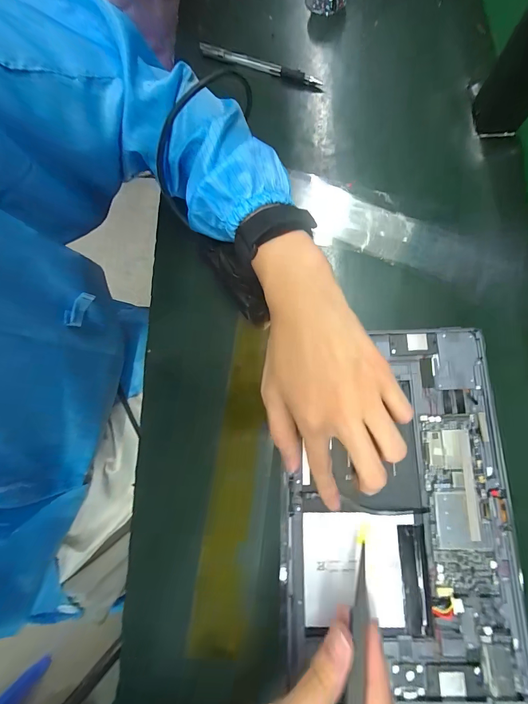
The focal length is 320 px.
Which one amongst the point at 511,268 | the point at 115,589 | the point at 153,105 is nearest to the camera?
the point at 153,105

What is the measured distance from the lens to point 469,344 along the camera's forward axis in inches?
9.93

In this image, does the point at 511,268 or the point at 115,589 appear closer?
the point at 511,268

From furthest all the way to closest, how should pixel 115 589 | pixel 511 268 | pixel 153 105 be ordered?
pixel 115 589 > pixel 511 268 > pixel 153 105

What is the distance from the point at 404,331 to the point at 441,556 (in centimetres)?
16.9

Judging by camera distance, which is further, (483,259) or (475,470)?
(483,259)

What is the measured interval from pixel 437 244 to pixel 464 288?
2.07 inches

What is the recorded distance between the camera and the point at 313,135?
33.2 cm

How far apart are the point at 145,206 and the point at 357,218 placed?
104.1 centimetres

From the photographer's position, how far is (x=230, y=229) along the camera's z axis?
10.02 inches

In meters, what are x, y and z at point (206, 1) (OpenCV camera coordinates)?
(-0.079, -0.488, 0.403)

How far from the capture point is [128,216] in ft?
3.808

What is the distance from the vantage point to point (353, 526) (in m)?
0.257

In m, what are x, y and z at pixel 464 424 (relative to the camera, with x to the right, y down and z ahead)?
(0.163, 0.056, 0.250)

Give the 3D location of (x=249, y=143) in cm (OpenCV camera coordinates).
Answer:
(-1.0, -16.4, 23.6)

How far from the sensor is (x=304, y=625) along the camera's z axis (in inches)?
10.22

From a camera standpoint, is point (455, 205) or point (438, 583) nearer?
point (438, 583)

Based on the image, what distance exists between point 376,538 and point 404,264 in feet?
0.770

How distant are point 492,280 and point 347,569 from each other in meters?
0.277

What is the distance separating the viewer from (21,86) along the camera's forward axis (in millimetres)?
193

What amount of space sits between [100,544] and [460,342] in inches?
15.95

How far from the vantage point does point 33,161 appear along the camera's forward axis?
0.211 metres

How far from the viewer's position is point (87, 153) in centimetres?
23.9
